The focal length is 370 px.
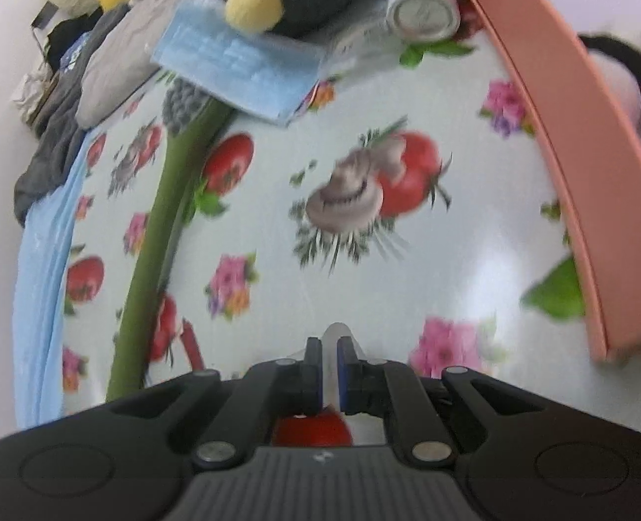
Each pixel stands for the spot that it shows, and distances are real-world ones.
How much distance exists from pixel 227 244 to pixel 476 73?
9.52 inches

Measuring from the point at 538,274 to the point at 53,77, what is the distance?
199.6 cm

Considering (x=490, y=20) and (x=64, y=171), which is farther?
(x=64, y=171)

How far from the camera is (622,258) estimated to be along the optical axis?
0.09 m

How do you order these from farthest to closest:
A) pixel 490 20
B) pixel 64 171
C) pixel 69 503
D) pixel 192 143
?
pixel 64 171 > pixel 192 143 > pixel 490 20 > pixel 69 503

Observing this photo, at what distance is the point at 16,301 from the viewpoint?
0.64 metres

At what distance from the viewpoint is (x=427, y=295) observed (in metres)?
0.20

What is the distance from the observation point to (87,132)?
63.1 cm

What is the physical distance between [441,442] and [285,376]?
58mm

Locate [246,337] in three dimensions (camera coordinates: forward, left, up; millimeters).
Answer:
(262, 54, -56)

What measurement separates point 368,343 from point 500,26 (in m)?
0.22

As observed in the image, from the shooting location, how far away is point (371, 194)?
24.6cm

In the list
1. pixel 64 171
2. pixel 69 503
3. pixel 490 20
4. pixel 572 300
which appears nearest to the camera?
pixel 69 503

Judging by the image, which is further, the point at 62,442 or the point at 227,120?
the point at 227,120

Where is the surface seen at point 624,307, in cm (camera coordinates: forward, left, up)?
(9.3, -10.4, -1.6)

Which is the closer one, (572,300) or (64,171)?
(572,300)

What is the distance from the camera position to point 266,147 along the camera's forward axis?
0.31 meters

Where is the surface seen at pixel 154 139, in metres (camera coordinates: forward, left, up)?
(0.435, 0.219, 0.161)

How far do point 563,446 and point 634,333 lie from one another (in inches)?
2.60

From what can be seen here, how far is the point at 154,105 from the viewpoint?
0.46 meters

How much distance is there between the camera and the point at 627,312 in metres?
0.09

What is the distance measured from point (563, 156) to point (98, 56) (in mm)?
862

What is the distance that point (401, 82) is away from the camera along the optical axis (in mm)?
264
